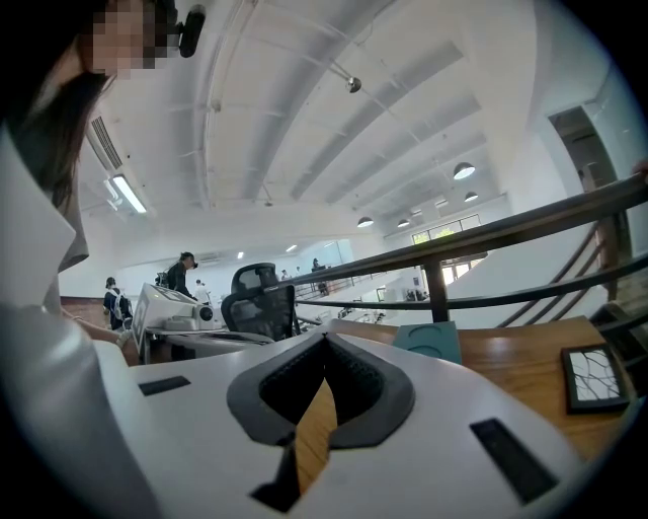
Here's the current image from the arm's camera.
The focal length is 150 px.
Query: Is point [430, 178] in excess of 9.1 metres from the lens? (yes/no)
Result: No.
Query: Taking depth into account, what's the distance between point [305, 179] and point [340, 136]?
Result: Roughly 1.62 metres.
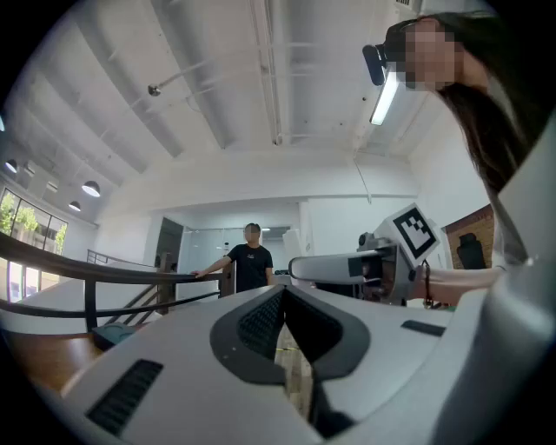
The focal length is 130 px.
Query: Is point [201, 122] in excess of 0.97 metres from the lens? (yes/no)
Result: Yes.
Query: Taking depth into account, what's the distance between point [189, 114] and point [191, 231]?
Result: Roughly 3.50 metres.
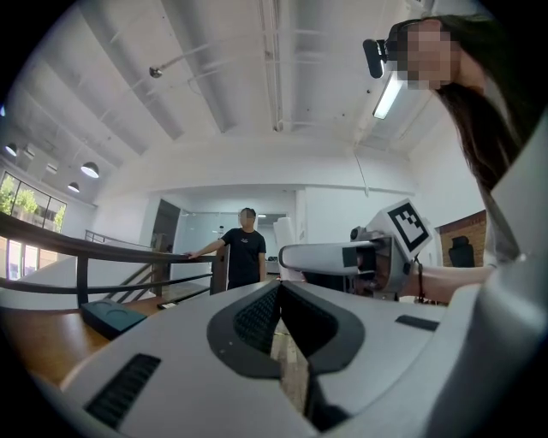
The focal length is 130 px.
Query: Is point [271, 181] in excess of 1 metre from the lens? (yes/no)
Result: Yes.
Query: Taking depth into account, what's the distance between point [311, 149] and point [271, 181]?
Result: Roughly 1.07 metres.
